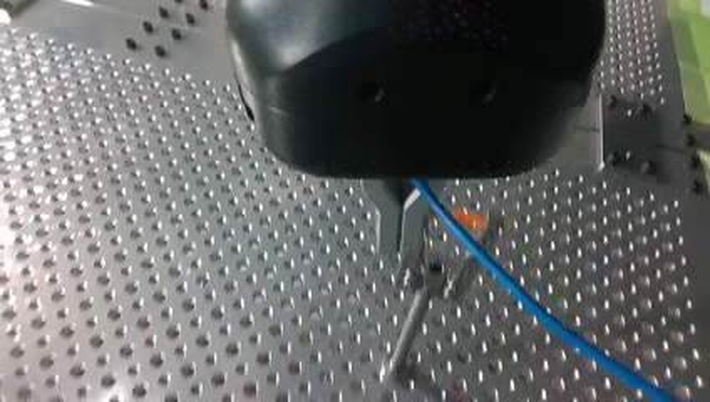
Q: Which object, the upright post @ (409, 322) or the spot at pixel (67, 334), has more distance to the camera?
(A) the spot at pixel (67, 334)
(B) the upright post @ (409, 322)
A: (A) the spot at pixel (67, 334)
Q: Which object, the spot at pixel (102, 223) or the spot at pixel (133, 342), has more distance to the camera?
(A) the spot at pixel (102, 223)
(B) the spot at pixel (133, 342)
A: (A) the spot at pixel (102, 223)
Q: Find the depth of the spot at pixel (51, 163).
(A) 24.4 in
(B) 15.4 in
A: (B) 15.4 in
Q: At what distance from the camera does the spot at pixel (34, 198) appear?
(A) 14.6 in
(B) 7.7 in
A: (A) 14.6 in
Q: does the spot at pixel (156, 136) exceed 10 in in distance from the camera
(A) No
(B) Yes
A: (B) Yes
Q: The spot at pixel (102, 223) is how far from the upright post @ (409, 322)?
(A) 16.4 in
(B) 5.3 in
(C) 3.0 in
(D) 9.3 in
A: (D) 9.3 in
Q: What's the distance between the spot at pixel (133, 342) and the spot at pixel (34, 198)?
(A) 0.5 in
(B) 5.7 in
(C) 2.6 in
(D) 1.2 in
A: (B) 5.7 in
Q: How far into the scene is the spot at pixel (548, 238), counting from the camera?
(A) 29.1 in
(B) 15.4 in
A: (B) 15.4 in
